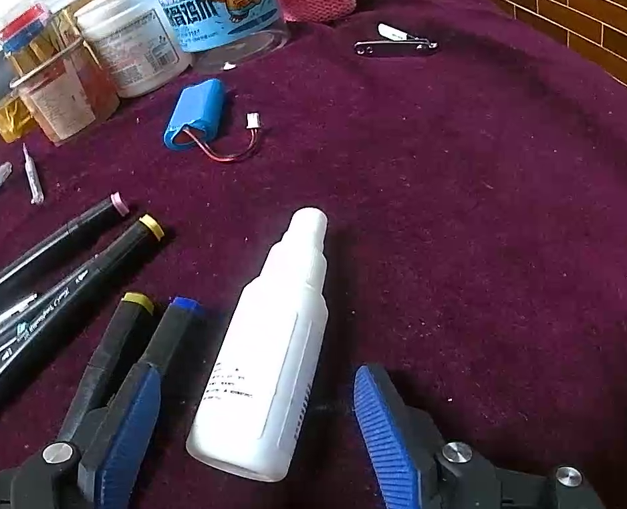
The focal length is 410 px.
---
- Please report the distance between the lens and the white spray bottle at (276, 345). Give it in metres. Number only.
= 0.115
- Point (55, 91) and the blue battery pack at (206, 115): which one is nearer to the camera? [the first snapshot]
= blue battery pack at (206, 115)
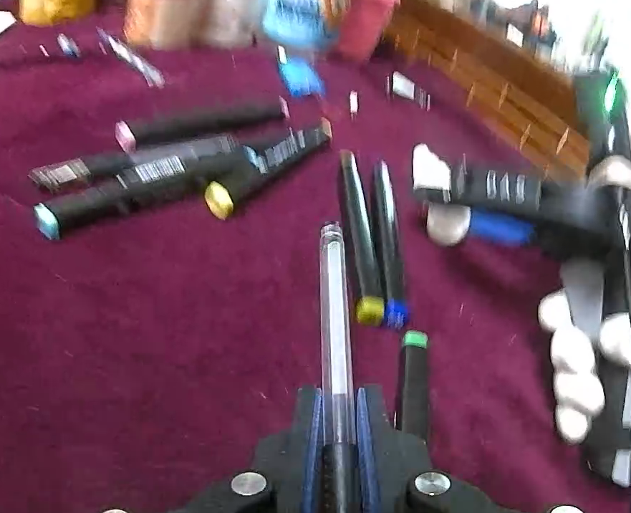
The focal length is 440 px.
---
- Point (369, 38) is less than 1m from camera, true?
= yes
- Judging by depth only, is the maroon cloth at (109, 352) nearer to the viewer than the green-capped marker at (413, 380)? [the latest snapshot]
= yes
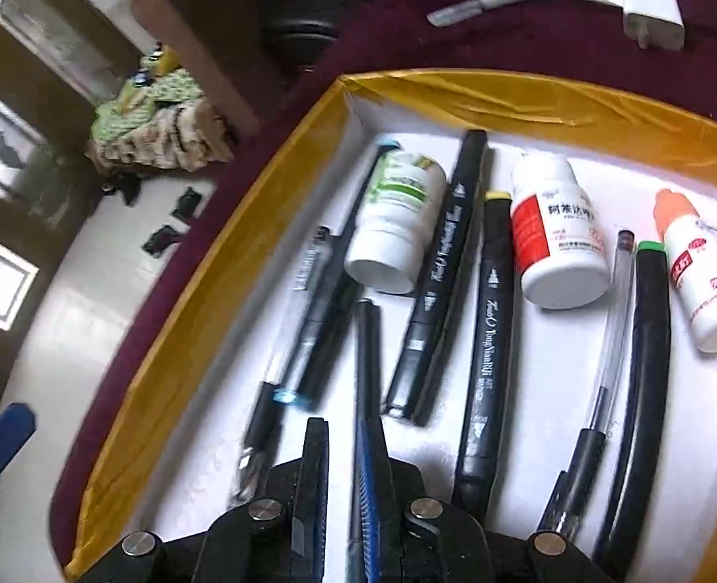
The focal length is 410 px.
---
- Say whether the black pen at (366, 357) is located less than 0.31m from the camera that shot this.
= yes
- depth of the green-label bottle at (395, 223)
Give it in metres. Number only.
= 0.155
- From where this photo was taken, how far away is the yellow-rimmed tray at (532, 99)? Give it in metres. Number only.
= 0.154
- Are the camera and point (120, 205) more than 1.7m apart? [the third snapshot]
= yes
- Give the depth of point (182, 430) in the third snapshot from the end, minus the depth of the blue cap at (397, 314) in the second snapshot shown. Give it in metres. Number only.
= -0.096
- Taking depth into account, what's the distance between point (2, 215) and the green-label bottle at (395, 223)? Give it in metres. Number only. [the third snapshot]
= 2.891
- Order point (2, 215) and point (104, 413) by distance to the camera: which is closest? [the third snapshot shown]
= point (104, 413)
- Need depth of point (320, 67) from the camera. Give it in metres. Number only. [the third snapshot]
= 0.299
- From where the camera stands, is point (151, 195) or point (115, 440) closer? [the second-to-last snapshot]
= point (115, 440)
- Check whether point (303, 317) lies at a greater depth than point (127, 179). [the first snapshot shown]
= no
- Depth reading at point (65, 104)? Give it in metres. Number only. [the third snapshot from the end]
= 0.304
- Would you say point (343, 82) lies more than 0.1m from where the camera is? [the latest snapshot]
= yes
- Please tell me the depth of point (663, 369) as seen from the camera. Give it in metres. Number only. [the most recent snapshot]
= 0.105
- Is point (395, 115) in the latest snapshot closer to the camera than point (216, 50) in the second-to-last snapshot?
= yes
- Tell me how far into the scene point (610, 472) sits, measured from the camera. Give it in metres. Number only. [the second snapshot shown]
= 0.161
